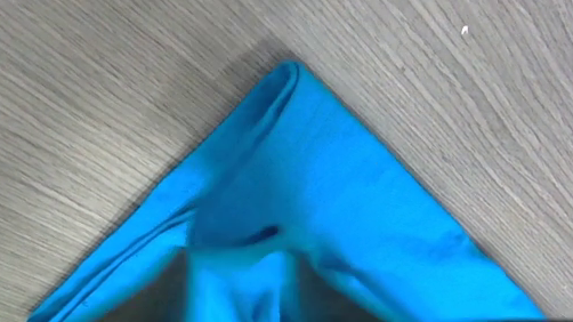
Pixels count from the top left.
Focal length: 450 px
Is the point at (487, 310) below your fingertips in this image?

Yes.

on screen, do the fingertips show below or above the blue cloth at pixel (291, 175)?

In the picture, the fingertips are below the blue cloth at pixel (291, 175).

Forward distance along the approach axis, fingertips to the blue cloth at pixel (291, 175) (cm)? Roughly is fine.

It's 6 centimetres.

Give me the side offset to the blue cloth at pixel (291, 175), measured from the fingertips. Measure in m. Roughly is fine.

Should be 0.02 metres right.

